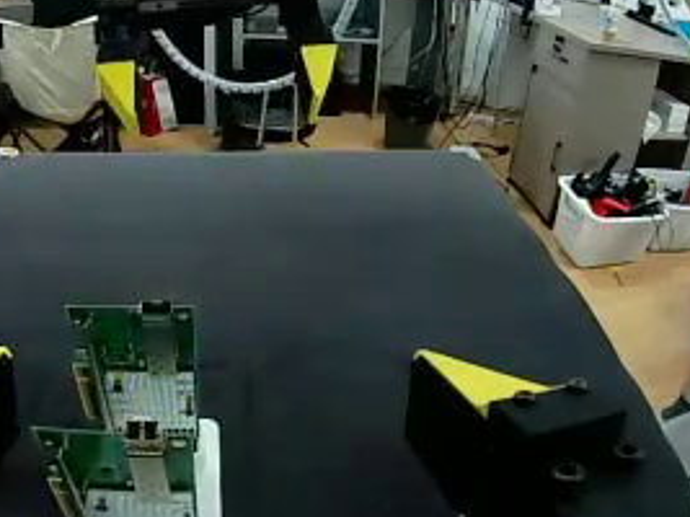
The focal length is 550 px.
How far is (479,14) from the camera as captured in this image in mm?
2635

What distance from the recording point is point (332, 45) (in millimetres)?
278

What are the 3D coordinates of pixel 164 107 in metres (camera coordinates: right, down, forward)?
(-0.810, -0.680, 2.292)

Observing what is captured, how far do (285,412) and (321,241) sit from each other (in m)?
0.220

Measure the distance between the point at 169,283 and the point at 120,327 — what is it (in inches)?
9.54

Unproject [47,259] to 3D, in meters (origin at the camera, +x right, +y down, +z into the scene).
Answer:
(-0.292, 0.009, 0.485)

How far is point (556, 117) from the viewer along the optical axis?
6.386 feet

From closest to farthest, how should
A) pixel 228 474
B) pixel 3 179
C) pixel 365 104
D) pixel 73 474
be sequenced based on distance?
1. pixel 73 474
2. pixel 228 474
3. pixel 3 179
4. pixel 365 104

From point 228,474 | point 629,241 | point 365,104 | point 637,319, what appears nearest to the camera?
point 228,474

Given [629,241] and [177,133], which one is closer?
[629,241]

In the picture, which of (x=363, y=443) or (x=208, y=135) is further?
(x=208, y=135)

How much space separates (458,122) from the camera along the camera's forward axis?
2.791m

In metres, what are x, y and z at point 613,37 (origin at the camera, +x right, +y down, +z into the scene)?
(1.060, -0.748, 1.758)

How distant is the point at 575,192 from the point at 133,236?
1.736m

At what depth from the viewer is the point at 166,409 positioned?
29.6 cm

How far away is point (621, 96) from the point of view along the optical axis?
5.942ft

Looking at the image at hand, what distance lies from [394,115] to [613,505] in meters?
2.476

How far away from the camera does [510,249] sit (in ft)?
1.933

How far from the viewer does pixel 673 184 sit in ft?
6.537

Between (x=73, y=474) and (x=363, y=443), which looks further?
(x=363, y=443)

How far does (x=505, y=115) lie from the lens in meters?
2.870

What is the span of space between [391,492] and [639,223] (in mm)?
1805

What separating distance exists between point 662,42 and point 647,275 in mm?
976
